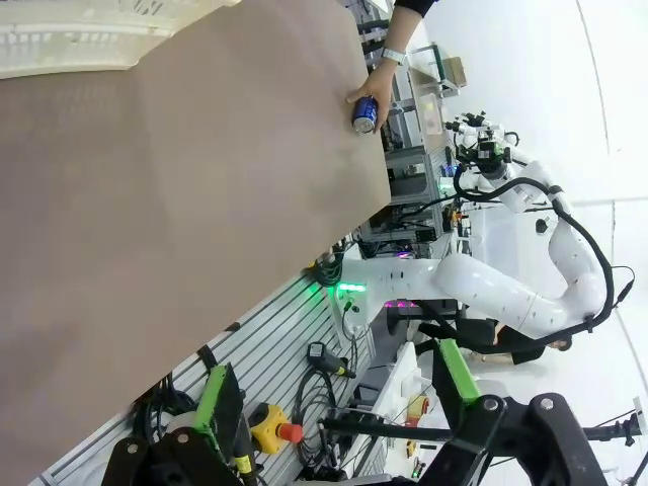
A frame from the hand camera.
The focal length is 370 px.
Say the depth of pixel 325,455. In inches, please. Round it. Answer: 32in
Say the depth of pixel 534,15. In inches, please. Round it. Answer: 118in
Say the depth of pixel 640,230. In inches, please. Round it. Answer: 121in
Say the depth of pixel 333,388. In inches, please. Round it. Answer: 39in
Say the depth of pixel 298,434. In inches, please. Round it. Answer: 26in
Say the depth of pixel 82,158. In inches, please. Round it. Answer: 12in
